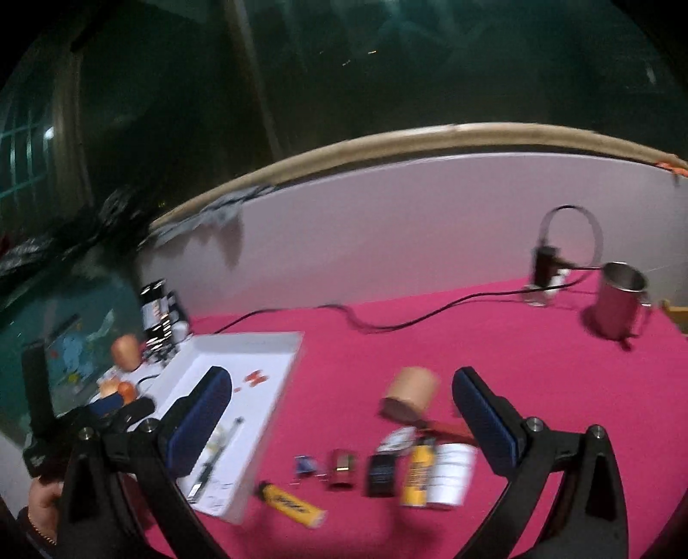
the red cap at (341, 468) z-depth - 21.5 centimeters
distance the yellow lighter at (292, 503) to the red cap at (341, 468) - 6.5 centimeters
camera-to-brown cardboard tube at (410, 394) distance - 25.7 centimeters
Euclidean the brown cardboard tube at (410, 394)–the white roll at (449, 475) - 10.1 centimeters
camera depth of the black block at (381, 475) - 20.4 centimeters
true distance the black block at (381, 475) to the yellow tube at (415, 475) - 3.3 centimeters
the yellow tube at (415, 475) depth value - 20.0 centimeters
